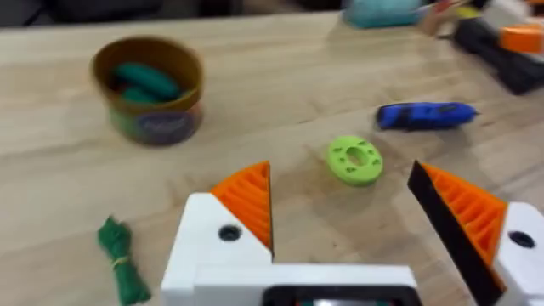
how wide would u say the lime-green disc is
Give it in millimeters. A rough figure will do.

92

